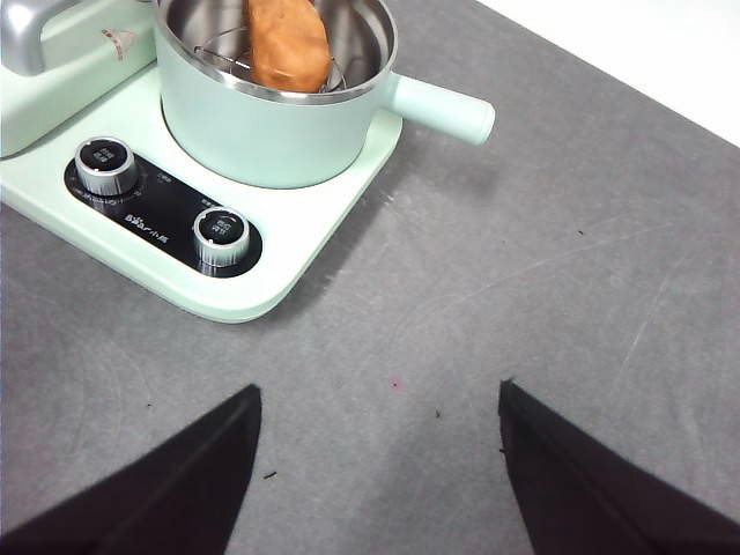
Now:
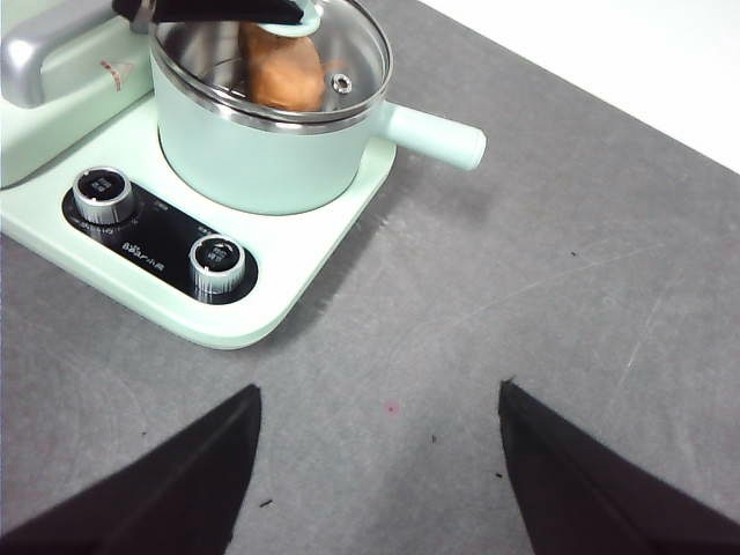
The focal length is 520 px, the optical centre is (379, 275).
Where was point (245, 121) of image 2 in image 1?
[249, 90]
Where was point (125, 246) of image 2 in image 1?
[128, 218]
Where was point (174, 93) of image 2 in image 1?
[178, 62]
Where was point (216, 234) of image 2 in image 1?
[220, 206]
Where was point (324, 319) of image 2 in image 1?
[328, 295]
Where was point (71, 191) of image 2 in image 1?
[73, 161]
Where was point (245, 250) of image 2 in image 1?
[249, 223]
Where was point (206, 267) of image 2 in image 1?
[210, 240]
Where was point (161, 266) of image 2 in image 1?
[164, 238]
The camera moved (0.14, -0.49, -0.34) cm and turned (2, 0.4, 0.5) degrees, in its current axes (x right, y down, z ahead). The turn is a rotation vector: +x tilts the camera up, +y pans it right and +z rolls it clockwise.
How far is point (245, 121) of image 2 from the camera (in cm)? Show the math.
In image 1: (249, 90)
Lens distortion: small
Corrected for the turn = (249, 90) rotated by (-2, -0.4, -0.5) degrees = (245, 111)
Disparity in y = 111 - 121 = -10 px
Pixels from centre = 111 - 275 = -164 px
Depth = (focal length · move down - pixels from centre · move ahead) / disparity = (520 · (-0.49) - (-164) · (-0.34)) / (-10) = (-254.8 - 55.76) / (-10) = -310.56 / (-10) = 31.1 cm
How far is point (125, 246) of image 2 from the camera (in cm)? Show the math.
In image 1: (128, 218)
Lens distortion: small
Corrected for the turn = (128, 218) rotated by (-2, -0.4, -0.5) degrees = (124, 238)
Disparity in y = 238 - 246 = -8 px, too small to triangulate
Depth by eye ≈ 33.0 cm
